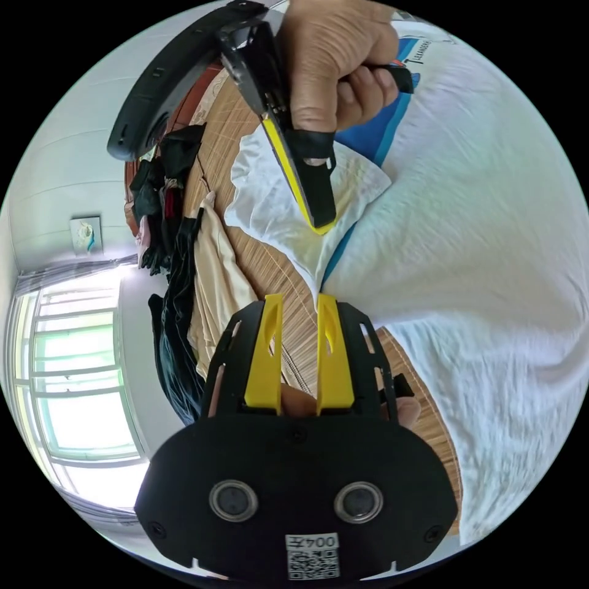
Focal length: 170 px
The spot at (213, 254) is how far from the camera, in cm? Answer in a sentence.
I'd estimate 41.8 cm.
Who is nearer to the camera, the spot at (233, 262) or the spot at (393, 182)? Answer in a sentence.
The spot at (393, 182) is closest.
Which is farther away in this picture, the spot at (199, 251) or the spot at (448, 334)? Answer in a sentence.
That's the spot at (199, 251).
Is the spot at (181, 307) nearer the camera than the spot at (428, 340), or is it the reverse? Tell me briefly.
Should be the spot at (428, 340).
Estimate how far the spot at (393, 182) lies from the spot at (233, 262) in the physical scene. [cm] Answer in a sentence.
I get 33.0 cm.
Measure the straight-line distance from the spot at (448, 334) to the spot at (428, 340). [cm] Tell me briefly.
Around 2.0 cm.
